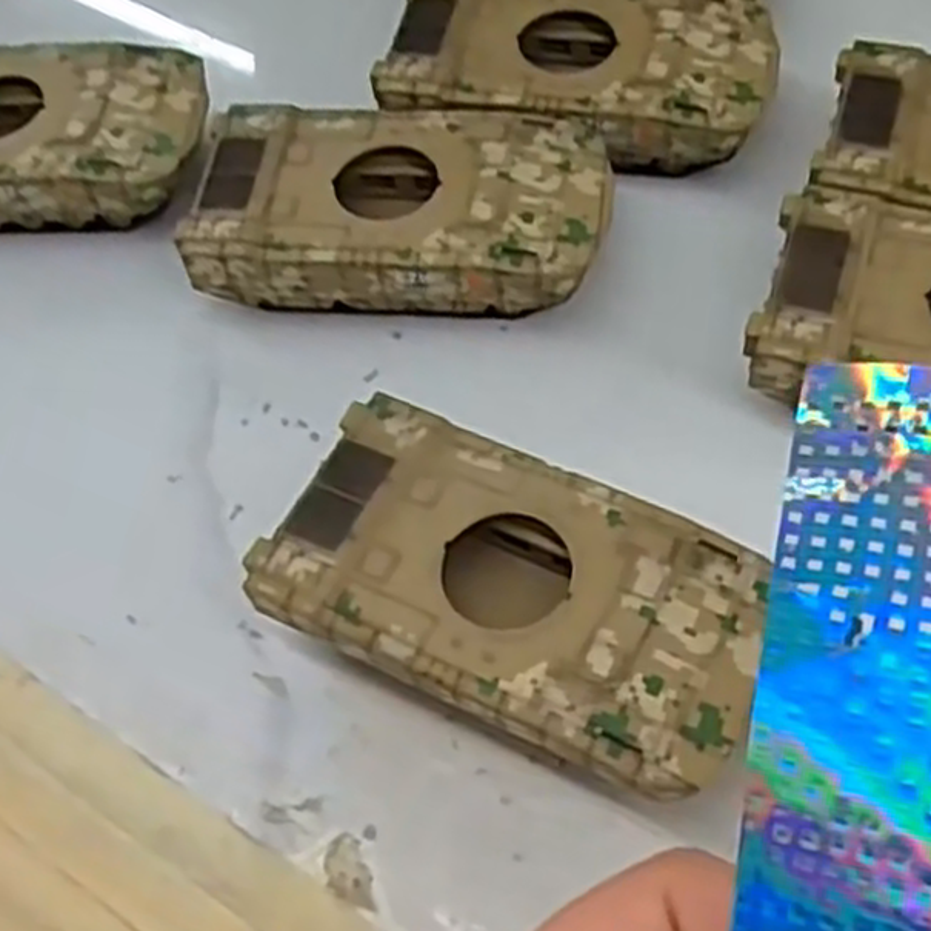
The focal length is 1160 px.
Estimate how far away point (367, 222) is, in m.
0.268
